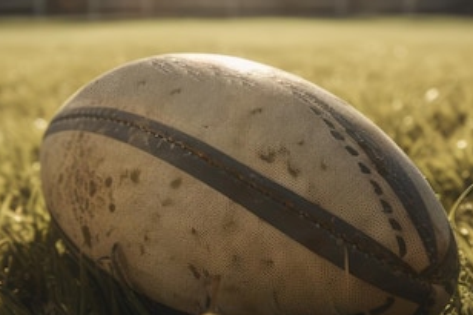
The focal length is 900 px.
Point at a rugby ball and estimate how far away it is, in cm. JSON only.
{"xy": [244, 198], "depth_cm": 57.3}
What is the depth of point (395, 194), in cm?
57.5
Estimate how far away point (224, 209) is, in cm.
57.2
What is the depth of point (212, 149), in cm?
59.1
